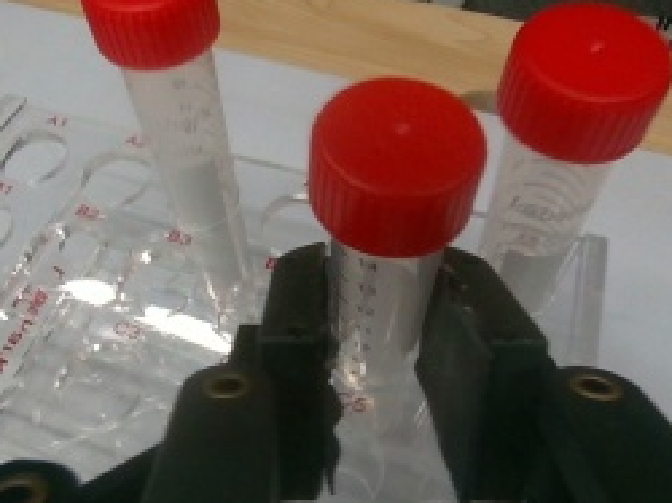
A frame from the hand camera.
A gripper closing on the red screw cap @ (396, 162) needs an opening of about sixteen millimetres.
